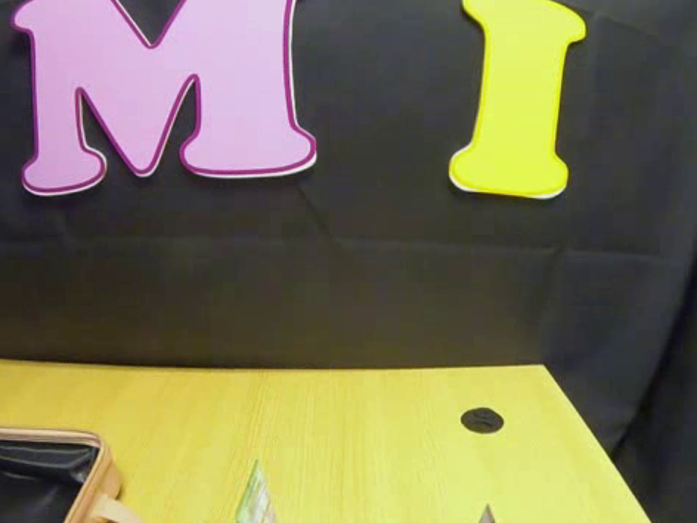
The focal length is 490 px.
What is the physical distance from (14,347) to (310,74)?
63.3 cm

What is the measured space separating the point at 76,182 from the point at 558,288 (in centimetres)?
65.6

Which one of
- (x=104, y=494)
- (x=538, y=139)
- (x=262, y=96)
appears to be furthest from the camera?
(x=538, y=139)

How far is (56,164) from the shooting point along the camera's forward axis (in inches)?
18.89

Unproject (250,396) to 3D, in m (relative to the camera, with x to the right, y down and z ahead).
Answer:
(-0.133, 0.206, 0.607)

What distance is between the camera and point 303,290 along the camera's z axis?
0.602 meters

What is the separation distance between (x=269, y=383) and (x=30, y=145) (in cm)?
48.6

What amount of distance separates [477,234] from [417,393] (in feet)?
0.841

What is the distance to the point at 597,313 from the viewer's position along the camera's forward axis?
2.143ft

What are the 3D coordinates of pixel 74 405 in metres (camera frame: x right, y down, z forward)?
(-0.388, 0.217, 0.558)

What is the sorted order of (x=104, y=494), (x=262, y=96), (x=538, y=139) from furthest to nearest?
(x=538, y=139), (x=262, y=96), (x=104, y=494)

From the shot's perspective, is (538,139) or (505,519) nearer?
(505,519)

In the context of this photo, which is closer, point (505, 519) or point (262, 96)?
point (505, 519)

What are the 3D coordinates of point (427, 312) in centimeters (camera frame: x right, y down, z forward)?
(10.7, 7.7, 63.2)

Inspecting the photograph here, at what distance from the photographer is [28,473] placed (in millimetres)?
399

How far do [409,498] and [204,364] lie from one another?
37.0 centimetres

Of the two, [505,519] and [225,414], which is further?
[225,414]

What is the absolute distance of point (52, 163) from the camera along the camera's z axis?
47.8cm

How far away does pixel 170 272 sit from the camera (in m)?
0.571

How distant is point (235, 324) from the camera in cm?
61.8

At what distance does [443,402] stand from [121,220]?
0.493m

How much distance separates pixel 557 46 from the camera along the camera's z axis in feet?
1.632

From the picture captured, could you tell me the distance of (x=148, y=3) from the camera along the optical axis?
1.378ft
